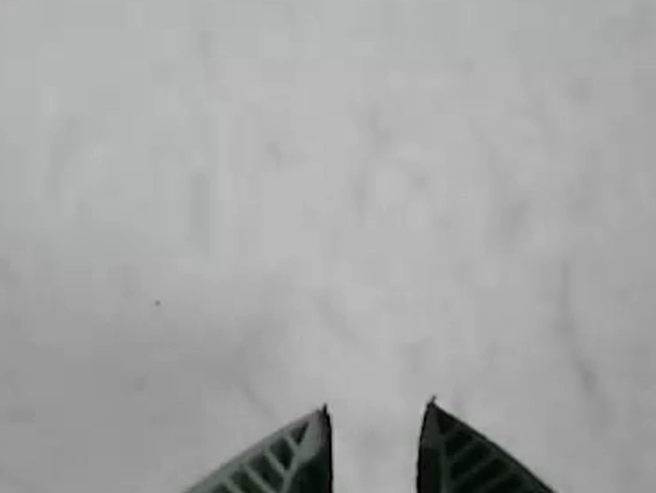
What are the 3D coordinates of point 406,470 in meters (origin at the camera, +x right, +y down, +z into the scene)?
(0.017, 0.049, 0.170)

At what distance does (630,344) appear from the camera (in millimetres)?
167

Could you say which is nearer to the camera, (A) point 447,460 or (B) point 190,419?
(A) point 447,460

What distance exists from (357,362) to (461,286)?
0.028 meters

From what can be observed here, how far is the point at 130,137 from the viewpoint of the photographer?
183 millimetres

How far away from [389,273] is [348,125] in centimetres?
3.4

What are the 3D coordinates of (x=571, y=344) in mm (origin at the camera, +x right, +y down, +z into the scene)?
(52, 21, 168)

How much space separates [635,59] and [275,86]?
7.8 centimetres

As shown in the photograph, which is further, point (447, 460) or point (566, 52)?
point (566, 52)

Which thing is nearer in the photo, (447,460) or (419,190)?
(447,460)

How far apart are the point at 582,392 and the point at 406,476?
0.042m

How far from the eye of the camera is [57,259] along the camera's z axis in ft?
0.598

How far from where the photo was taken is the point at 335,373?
0.174 metres

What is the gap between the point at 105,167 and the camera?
0.600ft

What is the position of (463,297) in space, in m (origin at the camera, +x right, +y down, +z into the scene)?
(0.029, 0.011, 0.172)

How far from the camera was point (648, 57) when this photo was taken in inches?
6.75

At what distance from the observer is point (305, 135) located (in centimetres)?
17.9

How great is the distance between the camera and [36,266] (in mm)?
183

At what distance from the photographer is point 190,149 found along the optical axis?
181 millimetres

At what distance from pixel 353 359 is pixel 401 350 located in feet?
0.035
